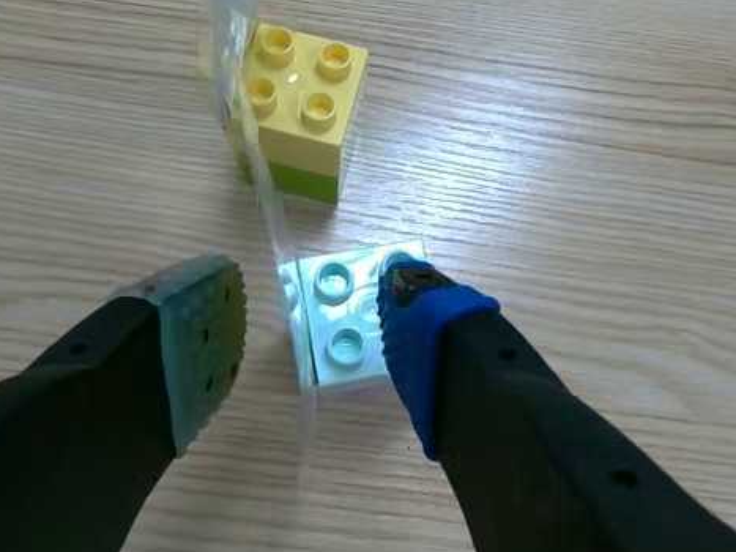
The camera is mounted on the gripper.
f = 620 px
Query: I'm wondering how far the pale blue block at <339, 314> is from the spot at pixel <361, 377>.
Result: It comes to 0.017 m.
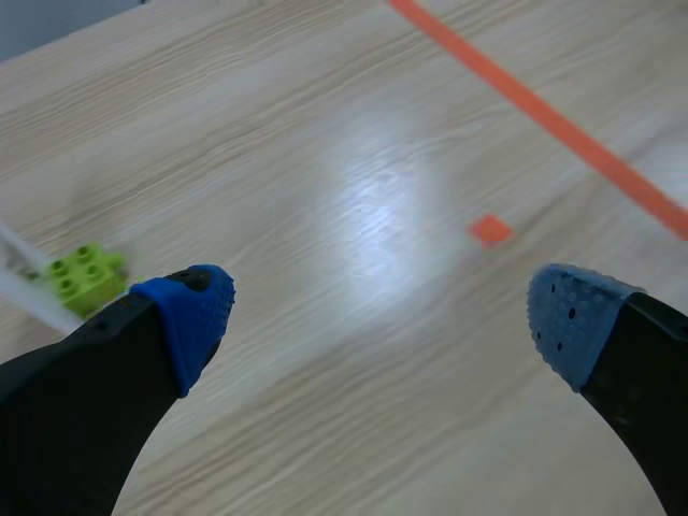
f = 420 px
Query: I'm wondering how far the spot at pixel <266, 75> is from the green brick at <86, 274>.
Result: It comes to 0.210 m.
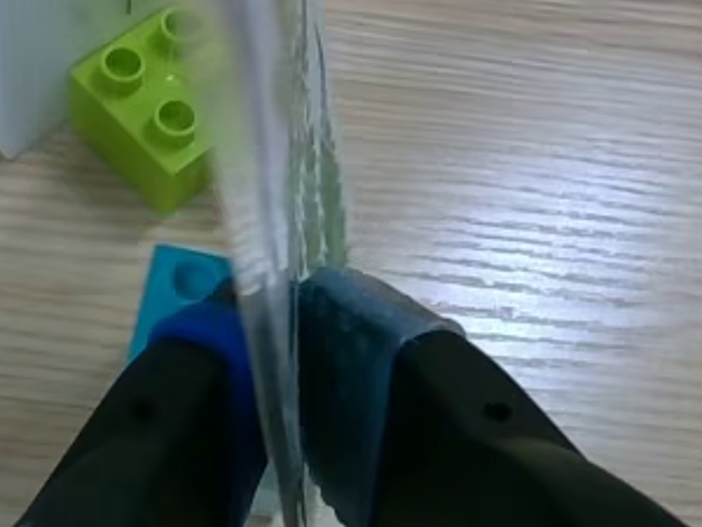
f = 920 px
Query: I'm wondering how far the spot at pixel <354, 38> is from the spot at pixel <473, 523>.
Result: It comes to 0.159 m.
